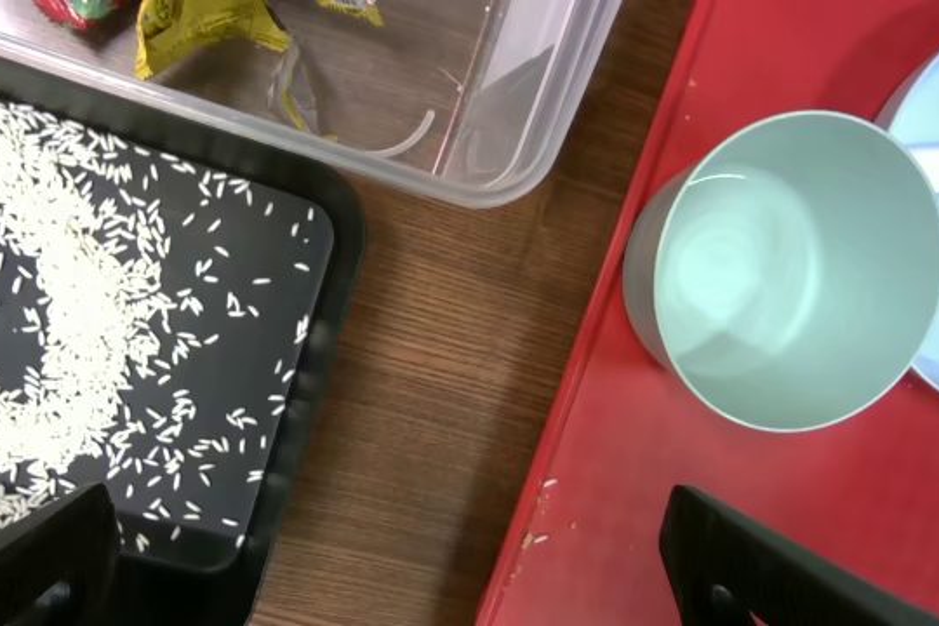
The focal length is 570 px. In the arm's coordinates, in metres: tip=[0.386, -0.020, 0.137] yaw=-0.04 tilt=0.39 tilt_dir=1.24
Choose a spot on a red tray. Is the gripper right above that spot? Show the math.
Red tray: at (842, 486)
Going straight down, the gripper lands at: (352, 365)
Offset right in the image ≈ 0.240 m
Offset up in the image ≈ -0.062 m
Image right, in the arm's axes = (cos(yaw), sin(yaw)) = (cos(-0.04), sin(-0.04)) = (0.999, -0.040)
Image up, in the arm's axes = (-sin(yaw), cos(yaw)) = (0.040, 0.999)
Move = offset right * image right + offset up * image up = 0.240 * (0.999, -0.040) + (-0.062) * (0.040, 0.999) = (0.237, -0.072) m
Target = tip + move = (0.386, -0.020) + (0.237, -0.072) = (0.623, -0.092) m
Distance to move = sqrt(0.237^2 + (-0.072)^2) = 0.248 m
Lined up (within 0.02 m)? 0.248 >= 0.02, so no
